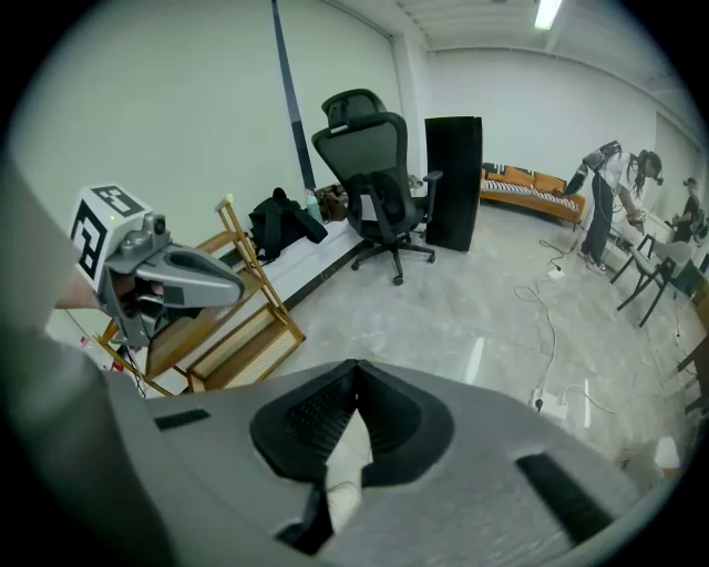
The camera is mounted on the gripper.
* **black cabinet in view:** True.
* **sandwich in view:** False.
